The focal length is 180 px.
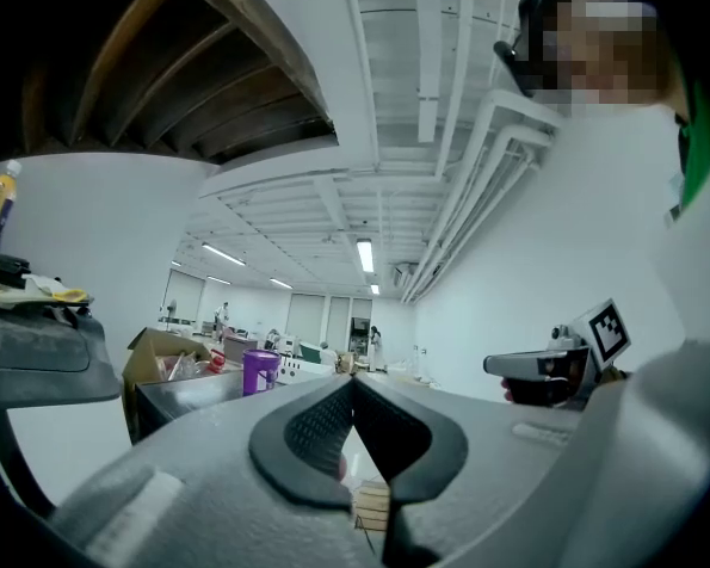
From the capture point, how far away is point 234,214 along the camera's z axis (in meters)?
2.457

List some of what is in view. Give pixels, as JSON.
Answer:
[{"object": "machine", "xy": [184, 400]}]

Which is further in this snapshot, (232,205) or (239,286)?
(239,286)

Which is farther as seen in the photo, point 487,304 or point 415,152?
point 487,304

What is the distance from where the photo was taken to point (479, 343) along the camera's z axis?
5.476 ft

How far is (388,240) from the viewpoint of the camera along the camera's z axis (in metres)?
2.896

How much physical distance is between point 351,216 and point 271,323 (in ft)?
13.153

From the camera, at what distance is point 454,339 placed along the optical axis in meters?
2.372

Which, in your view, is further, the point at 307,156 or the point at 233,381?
the point at 307,156

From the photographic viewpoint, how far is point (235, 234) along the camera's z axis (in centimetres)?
303.4

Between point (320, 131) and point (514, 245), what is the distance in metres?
1.810

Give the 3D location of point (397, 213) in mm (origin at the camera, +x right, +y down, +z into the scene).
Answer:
(552, -916, 2200)

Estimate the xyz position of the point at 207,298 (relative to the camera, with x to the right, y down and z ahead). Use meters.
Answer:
(-4.375, 0.433, 4.444)

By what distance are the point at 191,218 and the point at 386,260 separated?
388.1 centimetres

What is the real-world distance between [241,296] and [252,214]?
134.94 inches

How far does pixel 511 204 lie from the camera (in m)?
1.193

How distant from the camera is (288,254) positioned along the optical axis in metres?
3.984

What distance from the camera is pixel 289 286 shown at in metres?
5.028
